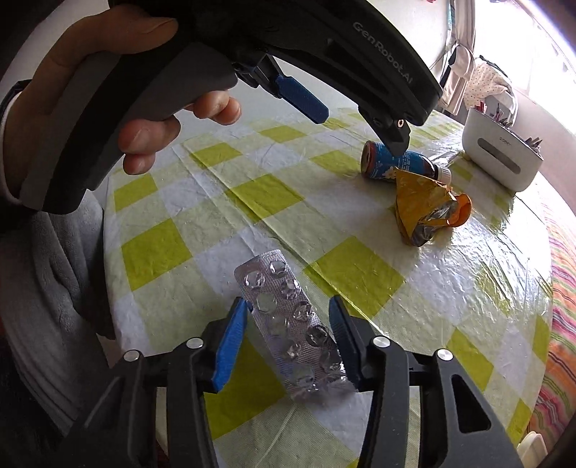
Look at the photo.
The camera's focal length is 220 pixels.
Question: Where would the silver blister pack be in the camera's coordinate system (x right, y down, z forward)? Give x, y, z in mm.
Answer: (0, 40, 107)

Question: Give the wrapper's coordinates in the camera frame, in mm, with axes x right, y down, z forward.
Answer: (113, -34, 167)

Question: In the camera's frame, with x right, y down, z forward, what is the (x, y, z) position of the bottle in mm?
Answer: (98, -80, 206)

